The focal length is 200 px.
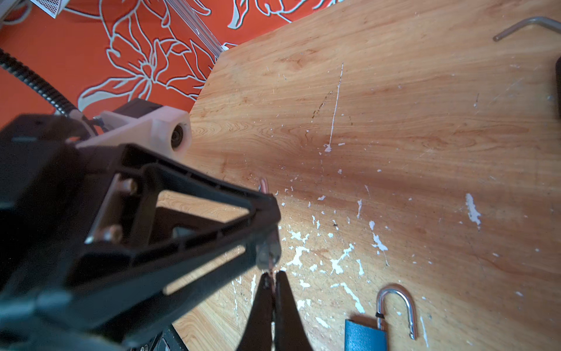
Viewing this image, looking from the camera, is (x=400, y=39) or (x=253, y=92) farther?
(x=253, y=92)

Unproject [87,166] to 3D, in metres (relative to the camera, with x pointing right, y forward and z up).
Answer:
(-0.078, 0.082, 0.001)

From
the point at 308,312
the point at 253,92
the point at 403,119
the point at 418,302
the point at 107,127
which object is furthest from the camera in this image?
the point at 253,92

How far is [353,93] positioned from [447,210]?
20.7 centimetres

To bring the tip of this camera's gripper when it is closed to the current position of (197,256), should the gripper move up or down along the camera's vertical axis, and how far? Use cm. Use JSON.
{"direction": "up", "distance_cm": 1.9}

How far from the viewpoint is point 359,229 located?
0.239m

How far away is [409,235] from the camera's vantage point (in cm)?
20.9

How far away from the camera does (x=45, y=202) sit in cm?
6.1

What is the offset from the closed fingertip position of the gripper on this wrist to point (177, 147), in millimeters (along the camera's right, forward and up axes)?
(-78, 66, 67)

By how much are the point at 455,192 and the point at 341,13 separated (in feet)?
1.372

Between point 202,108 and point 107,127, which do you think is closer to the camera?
point 107,127

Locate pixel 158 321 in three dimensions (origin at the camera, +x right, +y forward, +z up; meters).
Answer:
(-0.054, 0.092, -0.066)

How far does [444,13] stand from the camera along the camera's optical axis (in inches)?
11.52

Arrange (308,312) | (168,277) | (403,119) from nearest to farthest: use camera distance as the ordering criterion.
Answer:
1. (168,277)
2. (308,312)
3. (403,119)

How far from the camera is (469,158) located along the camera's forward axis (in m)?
0.207

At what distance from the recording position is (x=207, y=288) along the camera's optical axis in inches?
4.11

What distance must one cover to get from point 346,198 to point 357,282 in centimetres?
9.3

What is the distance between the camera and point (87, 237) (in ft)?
0.204

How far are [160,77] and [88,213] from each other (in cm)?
74.8

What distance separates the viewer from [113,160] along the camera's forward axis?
8.5 centimetres

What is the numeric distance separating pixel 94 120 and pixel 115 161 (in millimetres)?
83

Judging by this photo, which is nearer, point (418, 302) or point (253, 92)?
point (418, 302)

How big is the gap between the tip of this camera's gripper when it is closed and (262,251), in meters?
0.013

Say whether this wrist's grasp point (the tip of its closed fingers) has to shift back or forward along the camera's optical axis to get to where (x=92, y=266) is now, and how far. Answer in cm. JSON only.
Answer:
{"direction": "back", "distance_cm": 3.4}

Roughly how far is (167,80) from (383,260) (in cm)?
78.2

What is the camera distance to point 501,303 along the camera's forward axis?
0.521 ft

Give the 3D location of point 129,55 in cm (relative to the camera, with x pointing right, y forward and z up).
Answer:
(-44.3, 59.7, 32.6)
